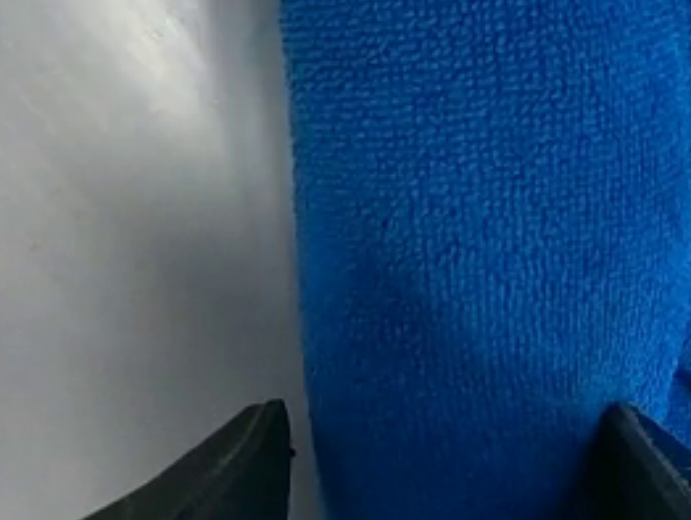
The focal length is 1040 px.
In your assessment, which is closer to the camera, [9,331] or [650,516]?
[650,516]

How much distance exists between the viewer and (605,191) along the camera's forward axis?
0.124 metres

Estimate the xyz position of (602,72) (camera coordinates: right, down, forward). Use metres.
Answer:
(0.030, -0.022, 0.121)

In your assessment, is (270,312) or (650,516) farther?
(270,312)

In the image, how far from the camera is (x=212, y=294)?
154 mm

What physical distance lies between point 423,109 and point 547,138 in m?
0.015

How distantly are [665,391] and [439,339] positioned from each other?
36mm

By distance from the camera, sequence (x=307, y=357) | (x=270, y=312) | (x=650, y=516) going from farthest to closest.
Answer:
1. (x=270, y=312)
2. (x=307, y=357)
3. (x=650, y=516)

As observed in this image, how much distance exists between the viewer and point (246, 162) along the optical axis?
150mm

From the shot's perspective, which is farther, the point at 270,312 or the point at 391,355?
the point at 270,312

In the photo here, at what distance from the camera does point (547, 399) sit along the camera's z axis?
12.8 cm

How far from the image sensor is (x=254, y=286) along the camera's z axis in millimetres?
155

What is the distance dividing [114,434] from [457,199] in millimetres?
66

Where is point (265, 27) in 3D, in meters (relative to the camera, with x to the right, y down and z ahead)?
(-0.011, -0.032, 0.146)

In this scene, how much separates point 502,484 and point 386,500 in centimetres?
1.5

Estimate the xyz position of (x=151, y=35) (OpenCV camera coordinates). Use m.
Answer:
(-0.025, -0.030, 0.143)

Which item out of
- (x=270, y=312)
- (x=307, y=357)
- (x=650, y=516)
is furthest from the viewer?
(x=270, y=312)

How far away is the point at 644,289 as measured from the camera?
5.06 inches

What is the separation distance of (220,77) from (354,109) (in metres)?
0.031

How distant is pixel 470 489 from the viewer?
13.1cm

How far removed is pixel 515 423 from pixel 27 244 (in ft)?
0.230

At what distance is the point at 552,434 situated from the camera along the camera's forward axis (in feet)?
0.425

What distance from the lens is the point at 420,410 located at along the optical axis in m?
0.129
